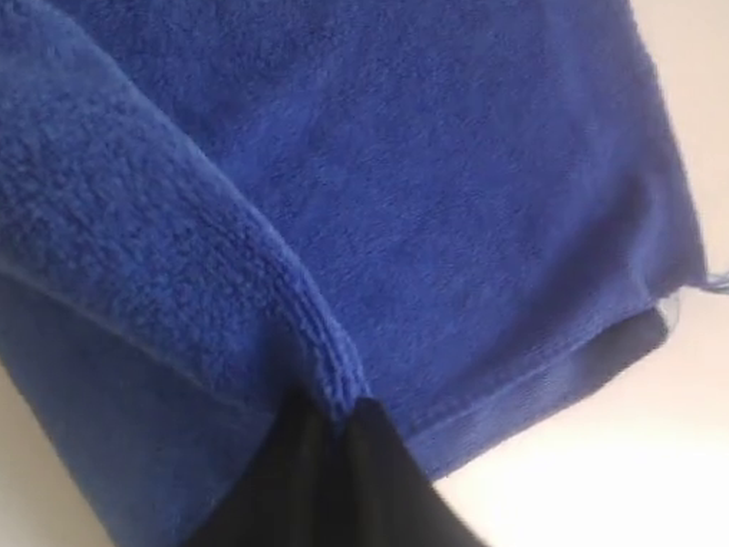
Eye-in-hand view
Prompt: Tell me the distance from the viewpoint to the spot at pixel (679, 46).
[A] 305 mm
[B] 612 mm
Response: A

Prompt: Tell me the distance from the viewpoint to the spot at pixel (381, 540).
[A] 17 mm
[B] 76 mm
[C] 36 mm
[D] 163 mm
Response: B

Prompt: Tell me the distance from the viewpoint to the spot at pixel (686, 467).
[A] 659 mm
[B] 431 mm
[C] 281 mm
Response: C

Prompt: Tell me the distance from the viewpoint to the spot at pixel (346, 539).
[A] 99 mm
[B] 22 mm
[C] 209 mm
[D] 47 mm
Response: A

